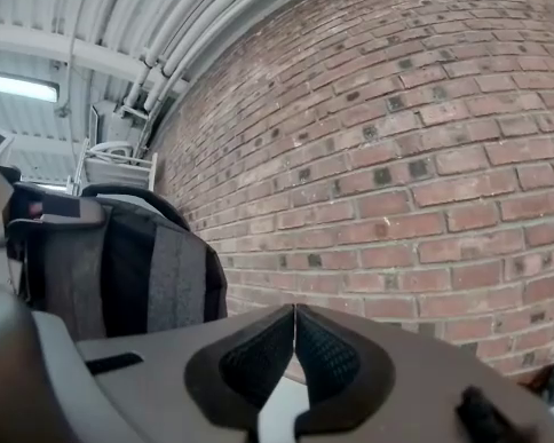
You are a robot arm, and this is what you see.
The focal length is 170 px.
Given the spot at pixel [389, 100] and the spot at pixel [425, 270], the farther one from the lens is the spot at pixel [389, 100].
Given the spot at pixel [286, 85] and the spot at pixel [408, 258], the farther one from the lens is the spot at pixel [286, 85].
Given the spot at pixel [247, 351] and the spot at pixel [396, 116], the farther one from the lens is the spot at pixel [396, 116].
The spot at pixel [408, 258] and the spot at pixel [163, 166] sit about 176.8 centimeters from each other.
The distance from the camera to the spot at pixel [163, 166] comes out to 137.6 centimeters.
